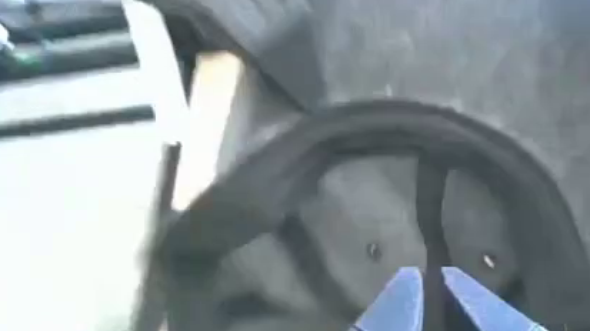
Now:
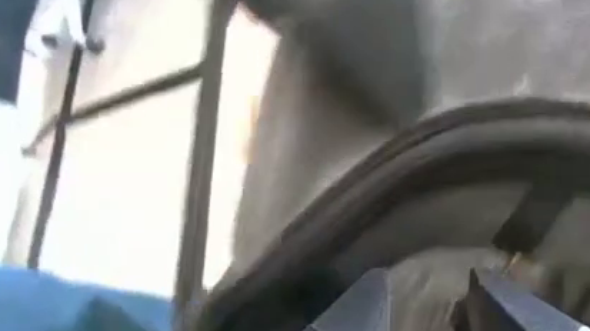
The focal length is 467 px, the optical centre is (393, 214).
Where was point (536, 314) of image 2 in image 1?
on the gripper
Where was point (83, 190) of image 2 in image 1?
out of view
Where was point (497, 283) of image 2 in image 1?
on the gripper
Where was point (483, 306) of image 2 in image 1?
on the gripper
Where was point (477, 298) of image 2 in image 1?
on the gripper
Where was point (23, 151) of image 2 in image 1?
out of view
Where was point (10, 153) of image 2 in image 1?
out of view
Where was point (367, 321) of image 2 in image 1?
on the gripper
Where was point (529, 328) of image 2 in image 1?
on the gripper
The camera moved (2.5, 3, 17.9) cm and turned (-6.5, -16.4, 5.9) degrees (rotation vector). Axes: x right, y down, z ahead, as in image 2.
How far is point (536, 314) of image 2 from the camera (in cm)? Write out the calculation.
Match in image 1: it moves with the camera, so can't triangulate
Depth ≈ 8.0 cm
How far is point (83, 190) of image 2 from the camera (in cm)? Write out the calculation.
Match in image 1: out of view, so can't triangulate
Depth ≈ 178.0 cm
